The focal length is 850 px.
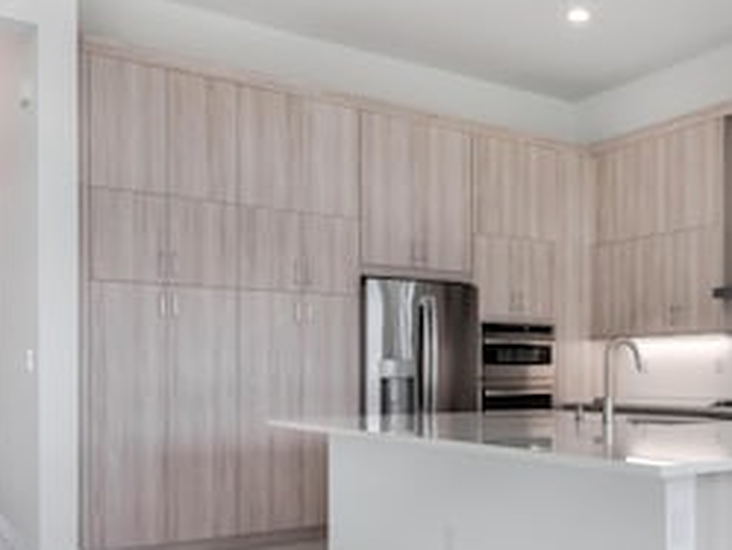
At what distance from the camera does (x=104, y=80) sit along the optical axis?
16.3ft

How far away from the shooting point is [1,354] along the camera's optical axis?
19.4 feet

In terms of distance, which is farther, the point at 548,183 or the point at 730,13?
the point at 548,183

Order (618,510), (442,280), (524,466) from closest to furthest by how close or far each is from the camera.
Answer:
1. (618,510)
2. (524,466)
3. (442,280)

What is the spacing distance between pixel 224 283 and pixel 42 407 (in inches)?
45.9

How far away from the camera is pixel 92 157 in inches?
193

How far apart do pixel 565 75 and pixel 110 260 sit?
366cm

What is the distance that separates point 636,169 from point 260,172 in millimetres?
2737

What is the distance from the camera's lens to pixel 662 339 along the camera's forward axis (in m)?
6.14

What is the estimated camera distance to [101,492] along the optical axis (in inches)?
184

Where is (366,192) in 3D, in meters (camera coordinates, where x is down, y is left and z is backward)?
(-0.51, -0.04, -5.62)

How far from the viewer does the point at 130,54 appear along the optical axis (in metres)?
5.03

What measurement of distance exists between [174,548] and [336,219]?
7.11 ft

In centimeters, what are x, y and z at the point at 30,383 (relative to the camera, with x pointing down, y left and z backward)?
(61, 174, -488)

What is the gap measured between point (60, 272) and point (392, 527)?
2256mm

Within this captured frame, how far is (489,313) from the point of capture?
19.8 ft

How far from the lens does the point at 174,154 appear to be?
16.7 ft

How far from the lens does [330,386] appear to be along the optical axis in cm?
537

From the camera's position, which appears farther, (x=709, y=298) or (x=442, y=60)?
(x=442, y=60)

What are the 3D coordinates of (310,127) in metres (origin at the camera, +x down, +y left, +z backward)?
(-0.88, 0.30, -5.48)

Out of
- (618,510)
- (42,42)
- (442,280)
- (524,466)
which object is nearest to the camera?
(618,510)

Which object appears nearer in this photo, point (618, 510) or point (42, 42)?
point (618, 510)

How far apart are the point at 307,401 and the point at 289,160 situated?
4.80 ft
